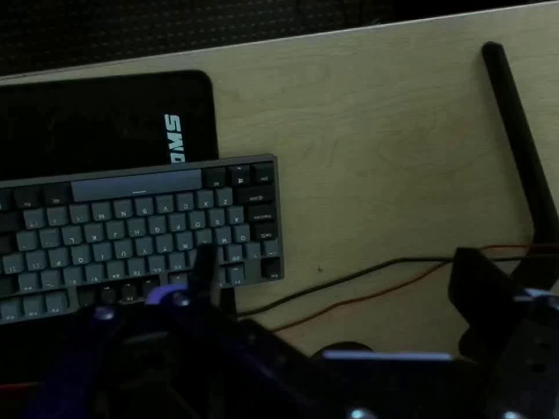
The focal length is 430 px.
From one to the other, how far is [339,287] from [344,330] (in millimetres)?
59

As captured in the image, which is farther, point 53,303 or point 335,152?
point 335,152

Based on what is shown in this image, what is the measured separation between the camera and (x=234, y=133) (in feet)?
1.397

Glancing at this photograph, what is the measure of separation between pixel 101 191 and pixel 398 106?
1.043ft

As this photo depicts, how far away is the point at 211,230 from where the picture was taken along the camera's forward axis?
1.361ft

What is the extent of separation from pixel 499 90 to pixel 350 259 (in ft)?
0.834

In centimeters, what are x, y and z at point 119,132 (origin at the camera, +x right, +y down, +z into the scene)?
(-14.9, -7.2, 39.2)

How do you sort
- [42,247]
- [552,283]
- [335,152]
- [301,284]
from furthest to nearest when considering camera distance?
[552,283] → [301,284] → [335,152] → [42,247]

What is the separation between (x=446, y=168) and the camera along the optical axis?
0.506 meters

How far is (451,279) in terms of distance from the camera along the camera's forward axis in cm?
16.5

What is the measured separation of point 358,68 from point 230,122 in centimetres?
14.6

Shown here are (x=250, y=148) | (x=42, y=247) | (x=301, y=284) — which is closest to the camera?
(x=42, y=247)

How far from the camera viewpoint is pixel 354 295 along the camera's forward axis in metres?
0.516

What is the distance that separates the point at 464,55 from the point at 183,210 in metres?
0.348

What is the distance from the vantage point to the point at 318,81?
1.438 feet

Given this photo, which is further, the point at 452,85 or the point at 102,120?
the point at 452,85

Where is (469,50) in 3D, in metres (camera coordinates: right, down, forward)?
(0.207, -0.175, 0.480)

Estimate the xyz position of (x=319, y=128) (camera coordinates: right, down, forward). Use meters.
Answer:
(0.042, -0.085, 0.450)

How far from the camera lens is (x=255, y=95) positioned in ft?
1.386

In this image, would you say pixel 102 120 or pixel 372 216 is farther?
pixel 372 216

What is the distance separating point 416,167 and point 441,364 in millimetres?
425

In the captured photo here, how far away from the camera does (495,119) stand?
1.668 feet

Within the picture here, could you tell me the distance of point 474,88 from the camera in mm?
492
